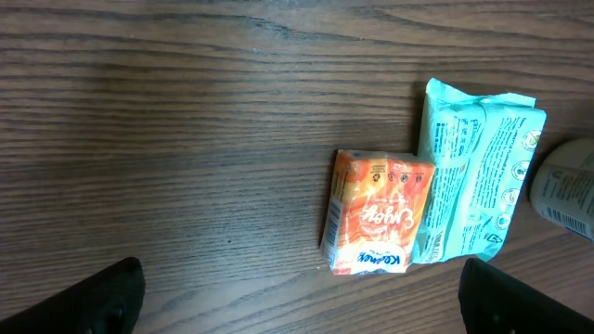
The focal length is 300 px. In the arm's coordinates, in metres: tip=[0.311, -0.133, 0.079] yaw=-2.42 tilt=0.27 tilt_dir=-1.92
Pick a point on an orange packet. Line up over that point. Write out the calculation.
Orange packet: at (380, 180)
Going straight down, the gripper lands at: (260, 178)
Gap right in the image ≈ 0.064 m
Gap up in the image ≈ 0.003 m
Image right, in the arm's axes = (cos(yaw), sin(yaw)) = (cos(-2.42), sin(-2.42)) = (-0.751, -0.661)
Image up, in the arm's axes = (-sin(yaw), cos(yaw)) = (0.661, -0.751)
Move = gap right × image right + gap up × image up = 0.064 × (-0.751, -0.661) + 0.003 × (0.661, -0.751) = (-0.046, -0.045) m
Goal = tip + move = (0.311, -0.133) + (-0.046, -0.045) = (0.265, -0.178) m
Distance to move = √((-0.046)² + (-0.045)²) = 0.064 m
Lined up already (within 0.02 m)? 0.064 ≥ 0.02, so no
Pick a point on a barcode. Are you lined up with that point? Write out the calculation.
Barcode: at (335, 210)
Going straight down, the gripper lands at: (260, 178)
Gap right in the image ≈ 0.042 m
Gap up in the image ≈ -0.018 m
Image right, in the arm's axes = (cos(yaw), sin(yaw)) = (cos(-2.42), sin(-2.42)) = (-0.751, -0.661)
Image up, in the arm's axes = (-sin(yaw), cos(yaw)) = (0.661, -0.751)
Move = gap right × image right + gap up × image up = 0.042 × (-0.751, -0.661) + (-0.018) × (0.661, -0.751) = (-0.043, -0.014) m
Goal = tip + move = (0.311, -0.133) + (-0.043, -0.014) = (0.268, -0.147) m
Distance to move = √((-0.043)² + (-0.014)²) = 0.045 m
Lined up (within 0.02 m)? 0.045 ≥ 0.02, so no
